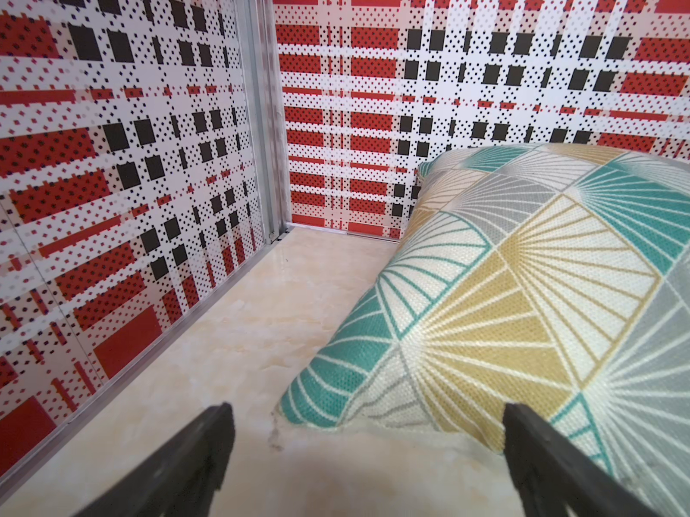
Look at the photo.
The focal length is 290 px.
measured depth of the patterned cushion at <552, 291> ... 138 millimetres.
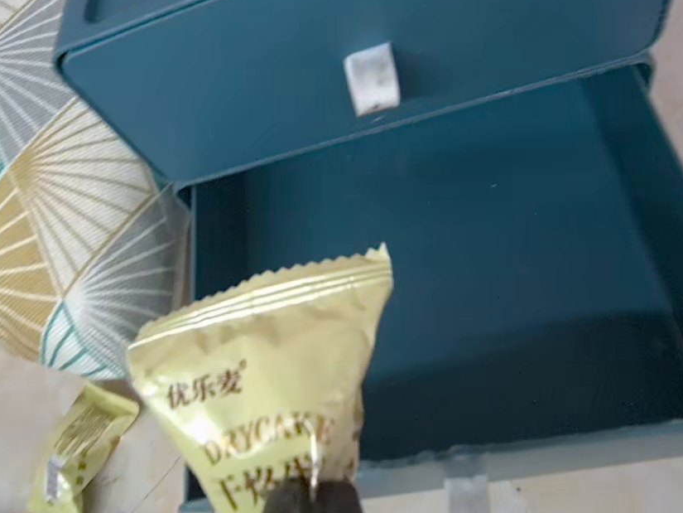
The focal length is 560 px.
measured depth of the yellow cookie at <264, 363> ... 103 millimetres.
